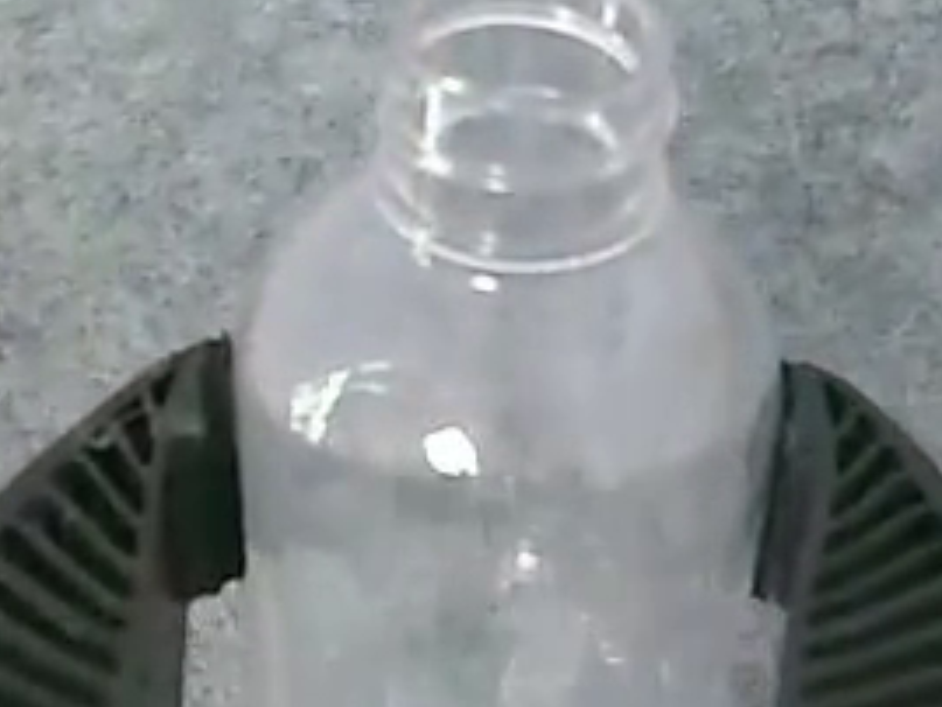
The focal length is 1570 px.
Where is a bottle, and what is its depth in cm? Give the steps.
Location: (509, 365)
Edge pixels: (243, 479), (765, 479)
Size in the image = 765 - 243 = 522 px
True size ≈ 4.2 cm
Depth = focal length * true size / size in the image = 1570 * 4.2 / 522 = 12.6 cm
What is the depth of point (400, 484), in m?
0.12
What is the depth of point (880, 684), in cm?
9.7
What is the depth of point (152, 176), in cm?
30.3
